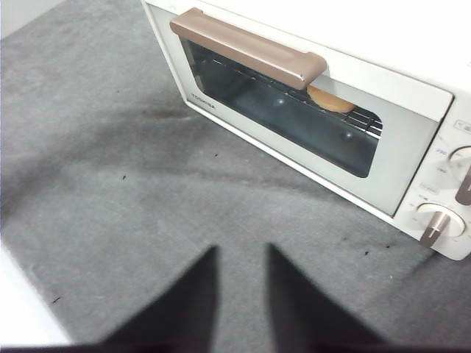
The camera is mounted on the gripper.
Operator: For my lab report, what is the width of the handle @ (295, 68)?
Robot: approximately 2.4 centimeters
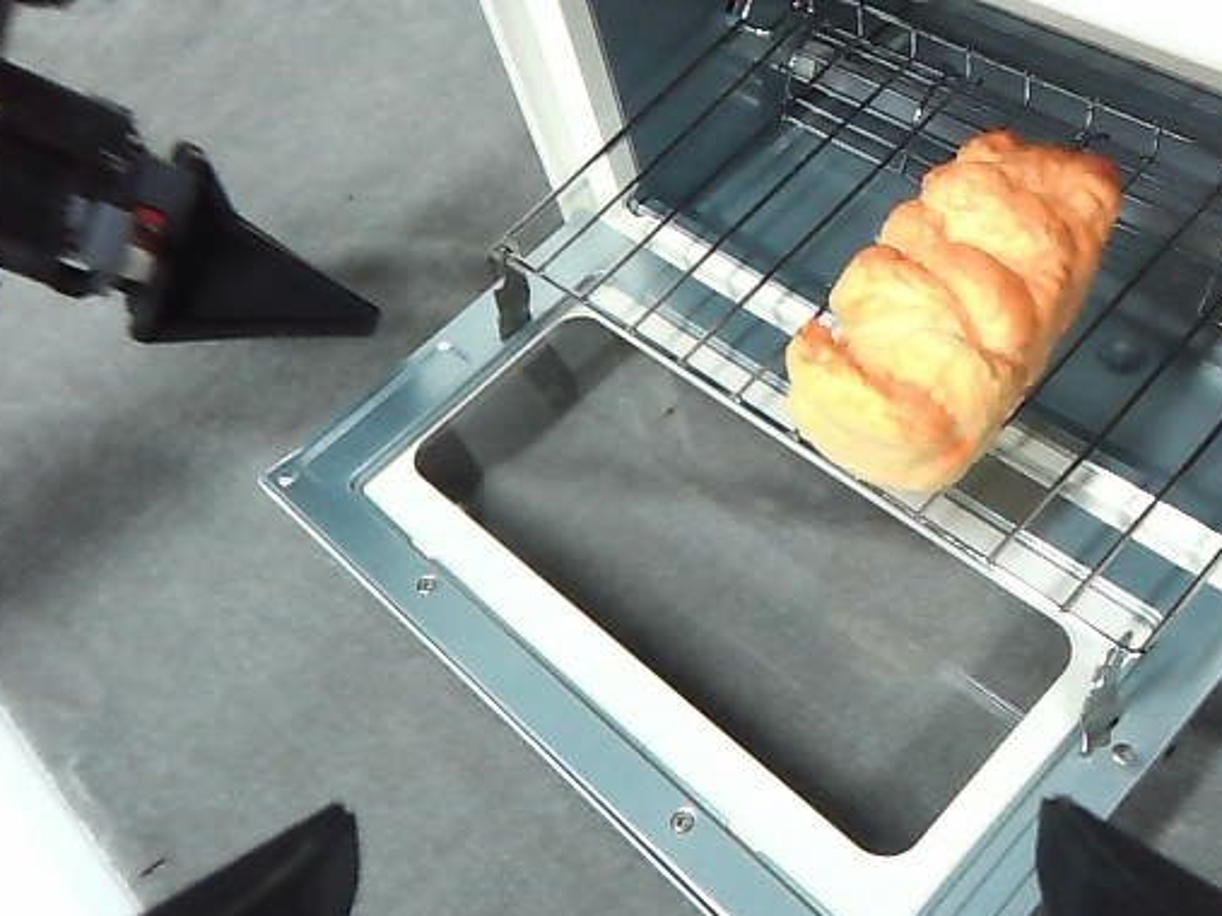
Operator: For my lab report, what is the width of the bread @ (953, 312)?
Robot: approximately 5.5 centimeters
